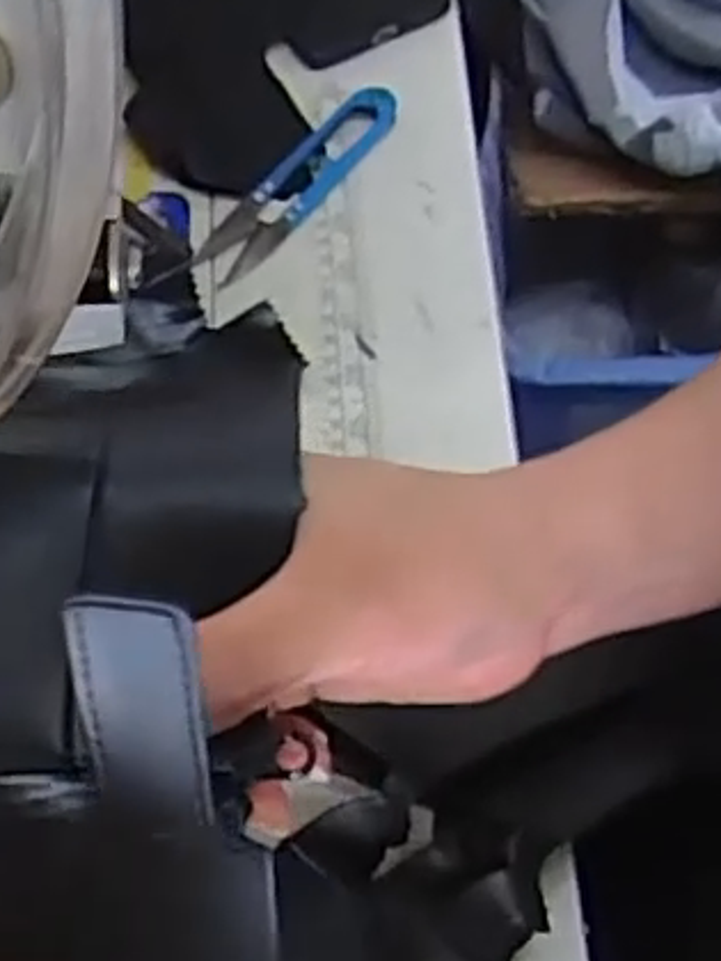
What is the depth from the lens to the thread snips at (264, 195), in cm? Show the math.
Opposite edges: (154, 286), (376, 86)
Real size across the view: about 12.7 cm
Apparent size = sqrt((376 - 154)^2 + (286 - 86)^2) = 299 px
Focal length: about 1300 px
Distance from the camera = focal length * real size / apparent size = 1300 * 12.7 / 299 = 55.2 cm
